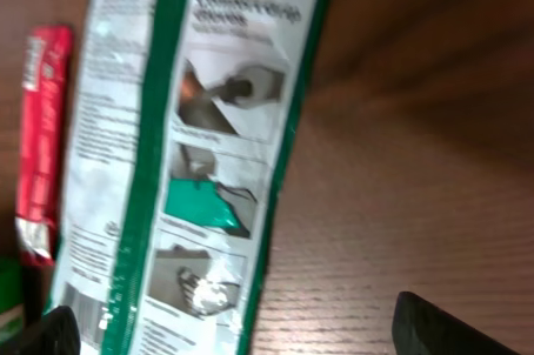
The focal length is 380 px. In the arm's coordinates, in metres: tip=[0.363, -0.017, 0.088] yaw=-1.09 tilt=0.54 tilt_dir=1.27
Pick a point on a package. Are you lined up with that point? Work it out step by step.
Package: at (199, 48)
Spot straight below the gripper: (307, 252)
Offset right in the picture ≈ -0.052 m
Offset up in the picture ≈ 0.100 m
Picture right, in the arm's axes = (cos(yaw), sin(yaw)) = (cos(-1.09), sin(-1.09)) = (0.462, -0.887)
Picture up, in the arm's axes = (-sin(yaw), cos(yaw)) = (0.887, 0.462)
Move = offset right × picture right + offset up × picture up = -0.052 × (0.462, -0.887) + 0.100 × (0.887, 0.462) = (0.065, 0.092) m
Target = tip + move = (0.363, -0.017) + (0.065, 0.092) = (0.428, 0.075) m
Length of the move = √(0.065² + 0.092²) = 0.113 m
Lined up (within 0.02 m)? 0.113 ≥ 0.02, so no
